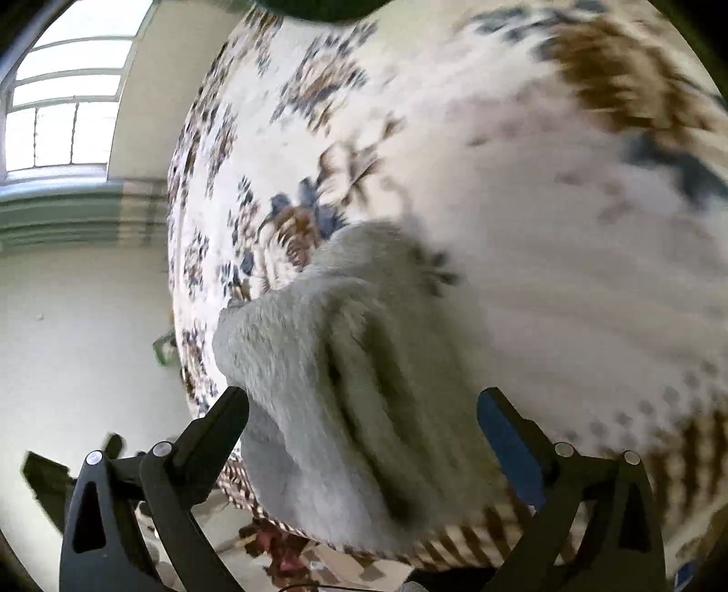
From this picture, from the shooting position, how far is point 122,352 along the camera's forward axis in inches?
56.43

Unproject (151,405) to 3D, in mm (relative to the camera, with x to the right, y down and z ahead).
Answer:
(-1434, 663, 1433)

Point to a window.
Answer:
(59,105)

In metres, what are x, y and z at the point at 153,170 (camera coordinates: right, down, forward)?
(-1.358, -0.900, 1.285)

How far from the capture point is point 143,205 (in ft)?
4.505

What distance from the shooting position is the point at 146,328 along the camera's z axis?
5.410 ft

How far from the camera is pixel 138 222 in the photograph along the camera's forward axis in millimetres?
1461

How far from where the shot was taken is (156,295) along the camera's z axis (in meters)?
1.805

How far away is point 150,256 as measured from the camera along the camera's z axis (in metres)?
1.816

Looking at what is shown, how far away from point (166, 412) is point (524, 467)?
2.105 metres

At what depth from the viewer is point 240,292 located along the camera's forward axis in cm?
41.3

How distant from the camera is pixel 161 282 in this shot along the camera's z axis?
1870 mm
